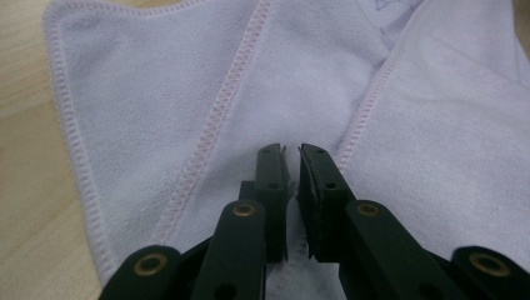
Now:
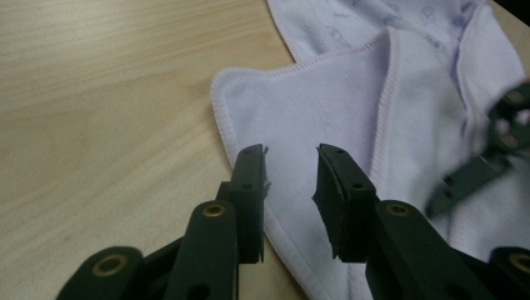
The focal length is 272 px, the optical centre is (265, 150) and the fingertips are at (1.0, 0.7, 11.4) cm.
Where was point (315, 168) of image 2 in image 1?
[298, 169]
